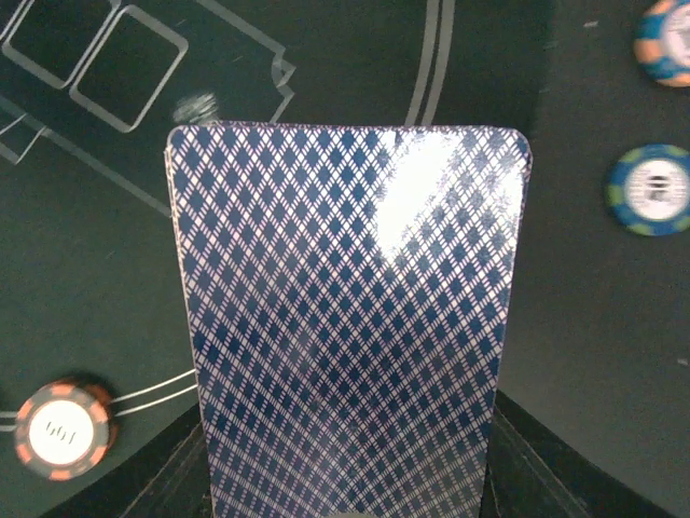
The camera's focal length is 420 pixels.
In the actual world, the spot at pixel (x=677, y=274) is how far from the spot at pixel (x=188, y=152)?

21.1 cm.

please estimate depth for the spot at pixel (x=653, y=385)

18.5 cm.

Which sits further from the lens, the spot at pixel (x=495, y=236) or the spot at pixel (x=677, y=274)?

The spot at pixel (x=677, y=274).

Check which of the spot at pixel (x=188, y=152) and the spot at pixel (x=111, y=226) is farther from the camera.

The spot at pixel (x=111, y=226).

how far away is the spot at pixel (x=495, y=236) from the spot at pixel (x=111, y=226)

17.3 cm.

